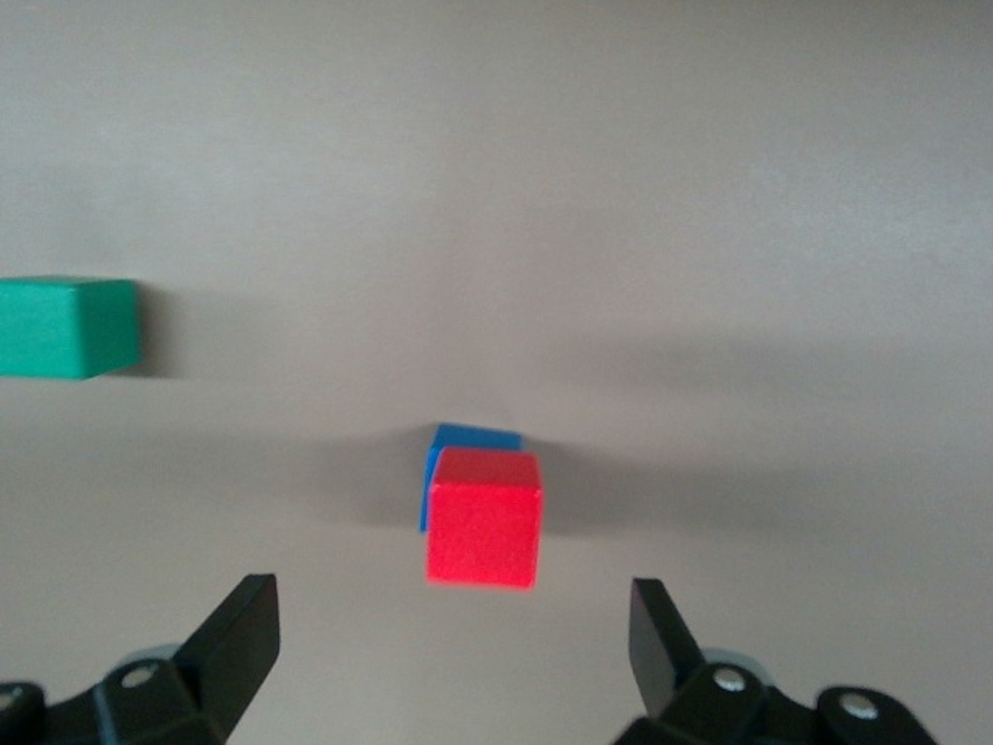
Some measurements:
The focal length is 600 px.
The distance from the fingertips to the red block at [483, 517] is 10.7 cm.
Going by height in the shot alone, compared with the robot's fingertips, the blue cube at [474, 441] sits higher.
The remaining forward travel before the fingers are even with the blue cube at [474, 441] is 18.6 cm.
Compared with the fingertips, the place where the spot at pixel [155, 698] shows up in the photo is lower.
